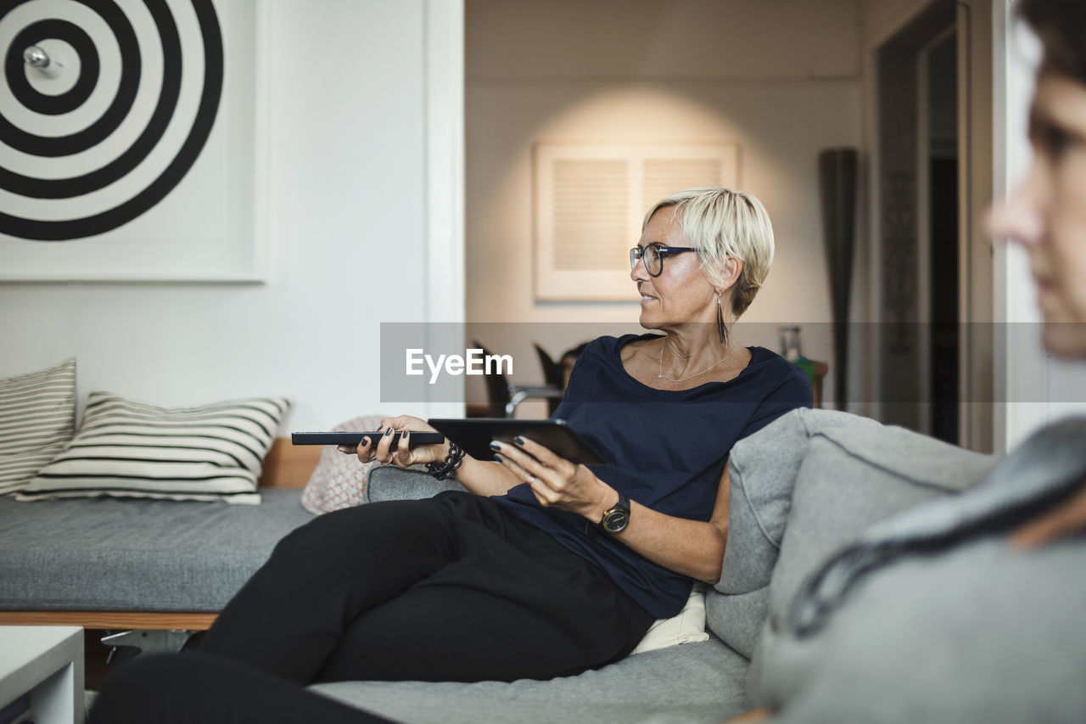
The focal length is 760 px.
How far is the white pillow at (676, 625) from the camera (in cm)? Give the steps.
Edges: (631, 651), (709, 636)
True size ~ 13.0 cm
Size in the image = sqrt((709 - 631)**2 + (651 - 636)**2) = 79 px
Distance from the camera = focal length * true size / size in the image = 760 * 13.0 / 79 = 125.1 cm
